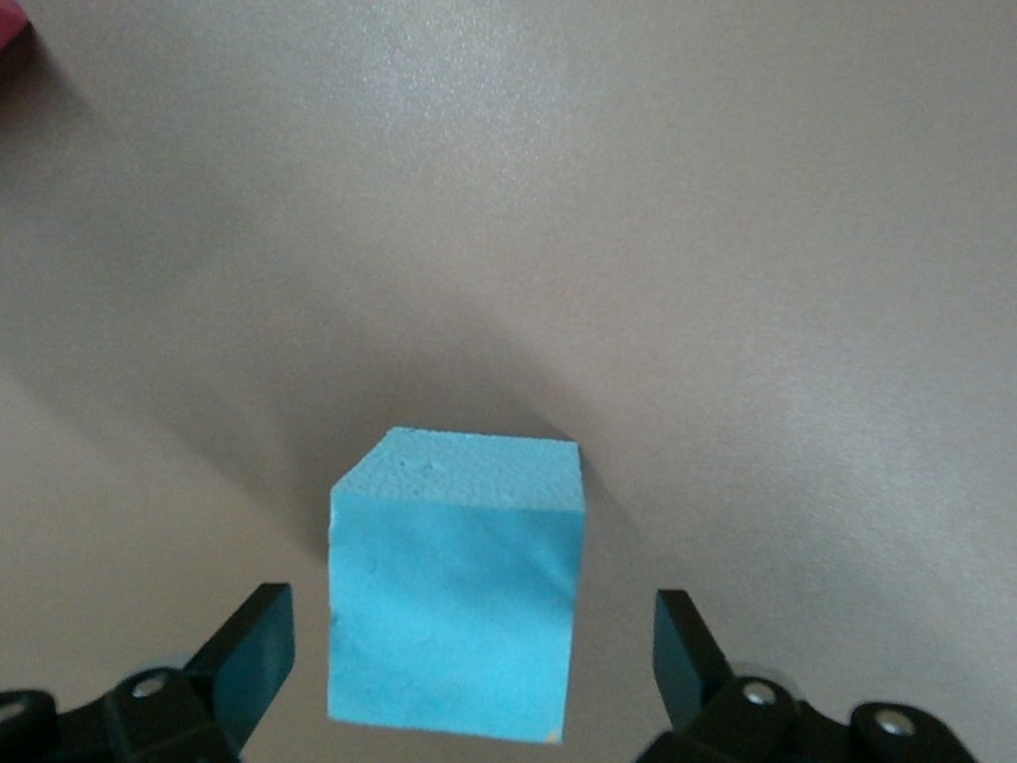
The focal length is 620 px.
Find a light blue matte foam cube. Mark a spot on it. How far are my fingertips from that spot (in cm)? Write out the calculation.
Where the fingertips would meet: at (474, 621), depth ≈ 16.4 cm
Light blue matte foam cube: at (456, 531), depth ≈ 14.0 cm
Forward = object depth − fingertip depth = 14.0 − 16.4 = -2.4 cm
Right of the fingertips ≈ -0.3 cm
Down from the fingertips ≈ -3.0 cm
Distance = √(forward² + right² + down²) = √((-2.4)² + (-0.3)² + (-3.0)²) = 3.9 cm
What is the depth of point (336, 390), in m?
0.197
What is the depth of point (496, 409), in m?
0.195
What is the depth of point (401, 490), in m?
0.144
